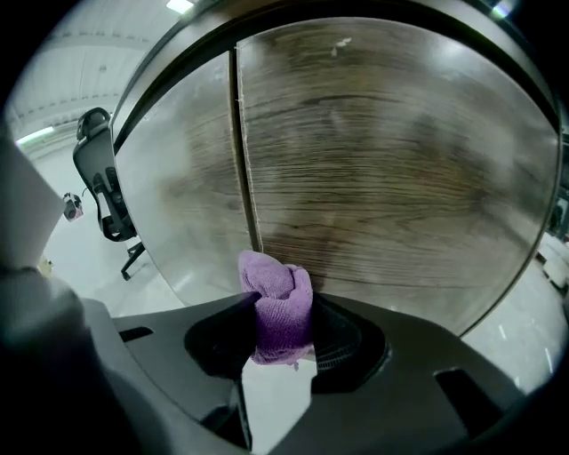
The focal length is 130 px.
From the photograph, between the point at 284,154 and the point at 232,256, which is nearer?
the point at 284,154

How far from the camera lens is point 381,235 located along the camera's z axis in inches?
3.26

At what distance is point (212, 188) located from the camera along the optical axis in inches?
4.35

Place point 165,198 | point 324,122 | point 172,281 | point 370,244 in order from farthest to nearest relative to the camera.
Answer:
point 172,281 > point 165,198 > point 370,244 > point 324,122

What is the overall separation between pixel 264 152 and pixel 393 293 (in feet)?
0.538

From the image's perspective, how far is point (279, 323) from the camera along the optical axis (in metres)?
0.078

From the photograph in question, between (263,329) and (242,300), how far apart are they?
2.7 centimetres

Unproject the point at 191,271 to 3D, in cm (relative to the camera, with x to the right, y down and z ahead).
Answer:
(-16.5, 7.8, 20.7)

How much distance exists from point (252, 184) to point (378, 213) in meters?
0.090

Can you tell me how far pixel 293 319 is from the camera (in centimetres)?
7.9

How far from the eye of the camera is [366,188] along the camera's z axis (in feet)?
0.241

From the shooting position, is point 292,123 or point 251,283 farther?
point 251,283

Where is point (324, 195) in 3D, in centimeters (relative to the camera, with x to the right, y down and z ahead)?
(2.6, -2.1, 8.5)

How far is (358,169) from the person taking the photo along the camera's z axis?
70mm

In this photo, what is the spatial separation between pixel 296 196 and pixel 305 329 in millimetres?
93

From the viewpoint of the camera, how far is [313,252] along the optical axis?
0.355 ft

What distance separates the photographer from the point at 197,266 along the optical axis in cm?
18.8

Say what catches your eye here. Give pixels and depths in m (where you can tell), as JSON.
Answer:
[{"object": "office chair", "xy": [102, 182]}, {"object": "purple cloth", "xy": [277, 298], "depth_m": 0.082}, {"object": "cabinet", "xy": [382, 170], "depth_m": 0.065}]
